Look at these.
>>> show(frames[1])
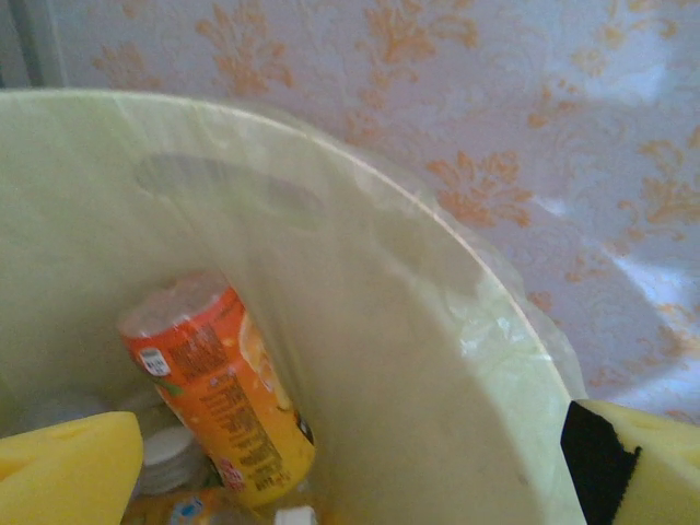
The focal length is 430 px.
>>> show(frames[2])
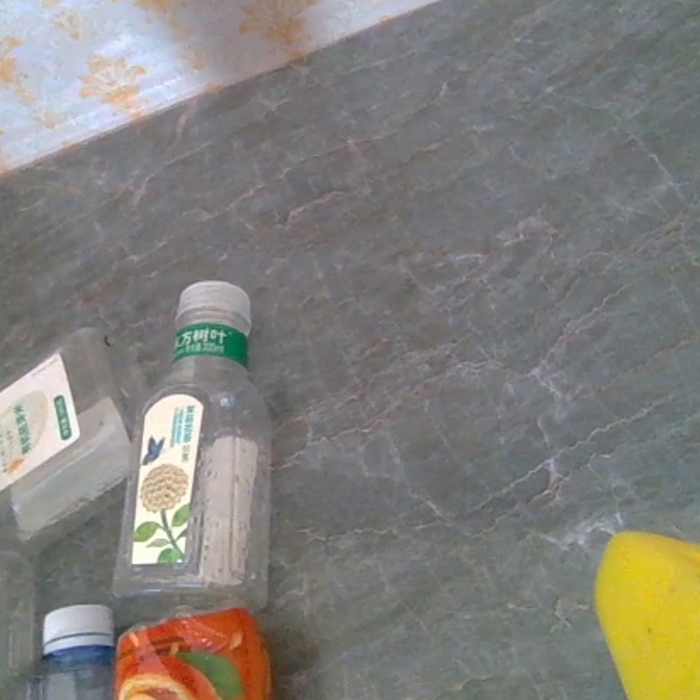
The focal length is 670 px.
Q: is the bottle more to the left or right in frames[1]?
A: Left
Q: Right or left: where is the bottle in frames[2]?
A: Left
